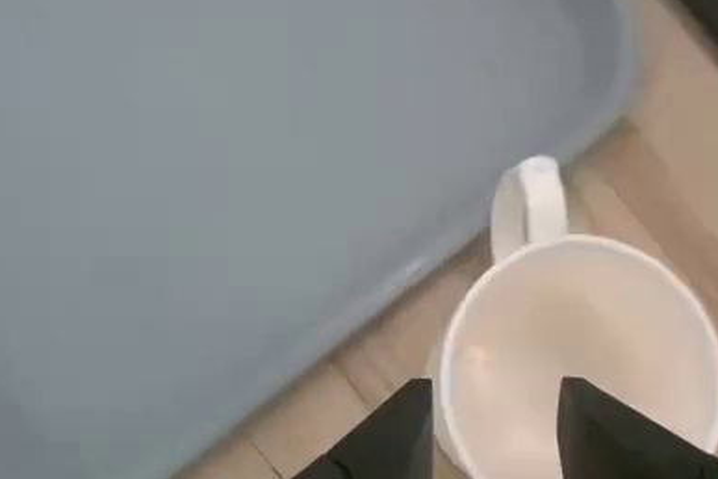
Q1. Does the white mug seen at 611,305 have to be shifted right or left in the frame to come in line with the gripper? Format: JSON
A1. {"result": "left"}

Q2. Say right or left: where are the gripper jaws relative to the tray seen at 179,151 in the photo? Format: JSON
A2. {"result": "right"}

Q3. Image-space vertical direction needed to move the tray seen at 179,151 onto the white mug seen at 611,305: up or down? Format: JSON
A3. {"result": "down"}

